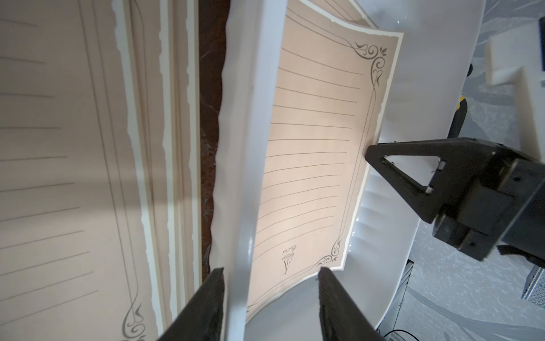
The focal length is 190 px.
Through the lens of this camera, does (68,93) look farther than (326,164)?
No

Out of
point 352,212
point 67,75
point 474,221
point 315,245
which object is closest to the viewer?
point 67,75

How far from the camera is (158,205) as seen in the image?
0.369 ft

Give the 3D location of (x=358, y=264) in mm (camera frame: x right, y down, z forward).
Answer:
(128, 130, 277)

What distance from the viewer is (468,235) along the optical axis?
5.31 inches

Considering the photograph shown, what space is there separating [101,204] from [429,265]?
821 mm

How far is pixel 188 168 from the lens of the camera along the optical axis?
117mm

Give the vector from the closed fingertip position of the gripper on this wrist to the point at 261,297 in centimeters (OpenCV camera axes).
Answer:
(-1.0, 6.9, 9.5)

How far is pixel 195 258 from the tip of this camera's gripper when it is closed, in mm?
68

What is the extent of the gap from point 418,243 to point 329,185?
24.60 inches

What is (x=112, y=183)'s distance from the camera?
9.7 cm

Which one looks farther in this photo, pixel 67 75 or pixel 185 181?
pixel 185 181

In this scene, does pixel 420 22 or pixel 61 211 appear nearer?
pixel 61 211

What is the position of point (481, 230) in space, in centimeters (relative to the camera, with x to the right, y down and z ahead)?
(14.3, 3.9, 13.0)

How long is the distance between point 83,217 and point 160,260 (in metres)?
0.048

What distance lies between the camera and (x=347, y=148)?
0.210 meters

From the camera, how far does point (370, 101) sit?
0.697 feet

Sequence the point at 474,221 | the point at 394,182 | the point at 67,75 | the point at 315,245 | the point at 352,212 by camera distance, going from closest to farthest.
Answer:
the point at 67,75 → the point at 474,221 → the point at 394,182 → the point at 315,245 → the point at 352,212

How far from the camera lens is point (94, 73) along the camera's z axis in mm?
84

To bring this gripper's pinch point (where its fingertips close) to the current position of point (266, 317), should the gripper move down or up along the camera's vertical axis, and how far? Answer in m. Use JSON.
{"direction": "down", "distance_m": 0.095}

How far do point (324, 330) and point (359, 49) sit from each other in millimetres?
206

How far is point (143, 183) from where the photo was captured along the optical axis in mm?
105

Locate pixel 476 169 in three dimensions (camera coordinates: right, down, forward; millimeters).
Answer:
(148, 0, 137)

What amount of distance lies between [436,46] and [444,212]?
0.556ft

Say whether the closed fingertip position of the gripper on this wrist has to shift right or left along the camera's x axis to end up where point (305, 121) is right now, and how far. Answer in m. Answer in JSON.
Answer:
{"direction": "right", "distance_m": 0.030}

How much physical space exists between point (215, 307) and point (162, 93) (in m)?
0.099

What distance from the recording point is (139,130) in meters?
0.097
